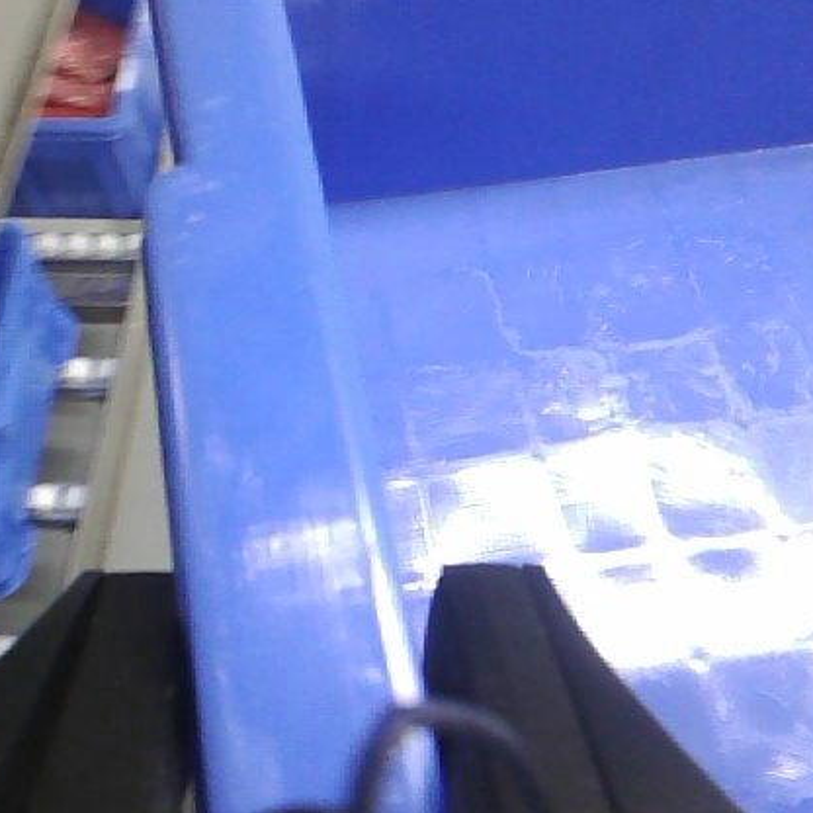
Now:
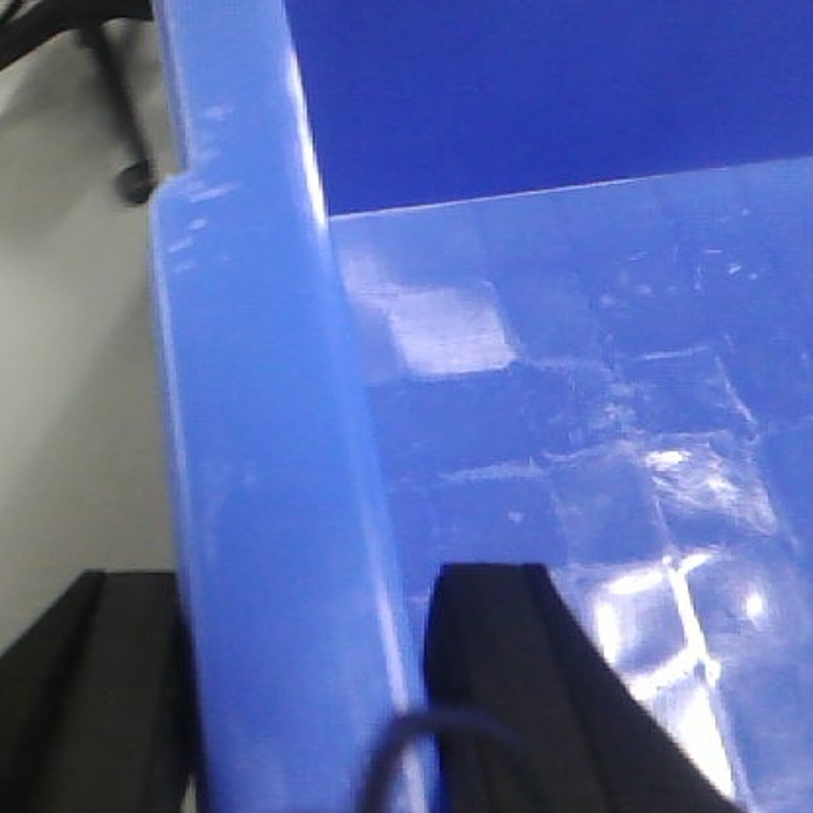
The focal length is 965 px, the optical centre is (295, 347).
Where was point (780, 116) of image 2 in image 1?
[776, 110]
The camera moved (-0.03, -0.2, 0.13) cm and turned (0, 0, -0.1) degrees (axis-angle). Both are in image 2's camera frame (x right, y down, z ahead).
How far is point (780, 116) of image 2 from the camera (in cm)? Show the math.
In image 1: (776, 110)
Lens distortion: small
With the camera's turn undone = (776, 110) rotated by (0, 0, 0.1) degrees = (776, 111)
Shift in y = 111 - 116 = -5 px, too small to triangulate
Estimated depth ≈ 30.5 cm
